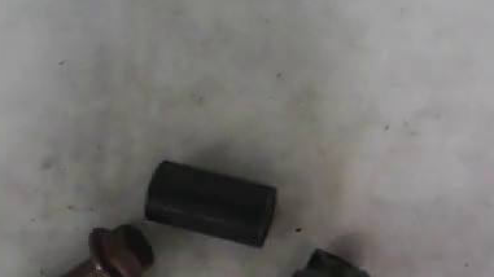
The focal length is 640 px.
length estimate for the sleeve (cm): 3.6
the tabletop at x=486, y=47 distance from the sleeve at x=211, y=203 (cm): 9.5
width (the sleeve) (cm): 1.7
